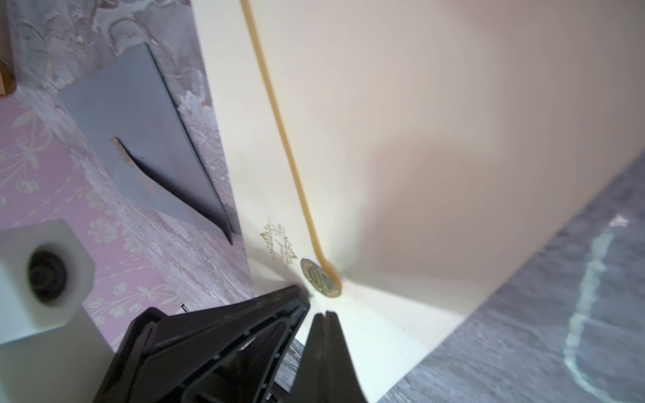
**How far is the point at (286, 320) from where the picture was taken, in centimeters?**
Around 12.4 cm.

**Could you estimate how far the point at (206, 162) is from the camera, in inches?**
It's about 5.0 in away.

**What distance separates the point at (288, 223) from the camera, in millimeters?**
The camera is 110 mm from the point at (288, 223).

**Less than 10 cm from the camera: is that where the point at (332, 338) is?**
yep

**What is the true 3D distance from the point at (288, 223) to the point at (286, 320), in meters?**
My estimate is 0.054 m.

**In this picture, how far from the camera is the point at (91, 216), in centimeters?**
Approximately 44.9 cm.

